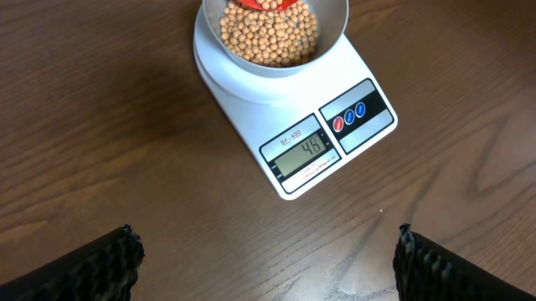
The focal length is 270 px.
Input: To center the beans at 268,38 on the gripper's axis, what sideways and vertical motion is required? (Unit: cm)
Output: The in-plane displacement from the gripper axis to the beans at 268,38 amounts to 0.1 cm to the left and 5.6 cm up.
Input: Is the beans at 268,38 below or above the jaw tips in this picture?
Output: In the picture, the beans at 268,38 is above the jaw tips.
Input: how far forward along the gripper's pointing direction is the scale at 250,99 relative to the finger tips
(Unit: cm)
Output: 18.1 cm along the approach axis.
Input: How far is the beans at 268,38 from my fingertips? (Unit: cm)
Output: Around 20.4 cm, I'd say.
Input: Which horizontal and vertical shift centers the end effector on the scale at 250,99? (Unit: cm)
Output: Move the gripper 1.8 cm to the left and 0.2 cm up.
